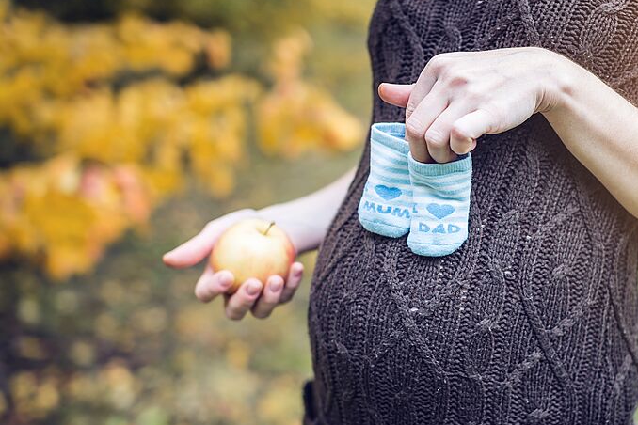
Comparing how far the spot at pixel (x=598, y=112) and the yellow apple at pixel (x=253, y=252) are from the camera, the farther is the yellow apple at pixel (x=253, y=252).
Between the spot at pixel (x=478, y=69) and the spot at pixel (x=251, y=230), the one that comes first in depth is the spot at pixel (x=478, y=69).
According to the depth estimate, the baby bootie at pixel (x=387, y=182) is 40.3 in from the camera.
